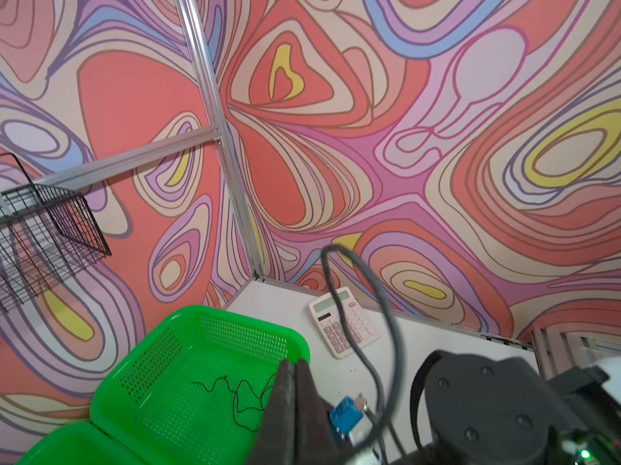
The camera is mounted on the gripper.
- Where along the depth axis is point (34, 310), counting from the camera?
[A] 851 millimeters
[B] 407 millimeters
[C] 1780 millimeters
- [B]
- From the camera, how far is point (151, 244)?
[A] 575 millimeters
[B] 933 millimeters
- [A]
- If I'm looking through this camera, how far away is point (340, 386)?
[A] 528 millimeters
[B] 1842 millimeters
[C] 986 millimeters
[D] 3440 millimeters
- [A]
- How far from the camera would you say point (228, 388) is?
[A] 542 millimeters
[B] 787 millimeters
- [A]
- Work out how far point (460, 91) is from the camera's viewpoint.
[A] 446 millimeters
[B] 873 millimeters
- [A]
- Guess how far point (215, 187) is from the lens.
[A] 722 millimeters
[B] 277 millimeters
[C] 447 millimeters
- [A]
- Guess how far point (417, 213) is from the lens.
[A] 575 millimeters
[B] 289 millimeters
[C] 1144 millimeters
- [A]
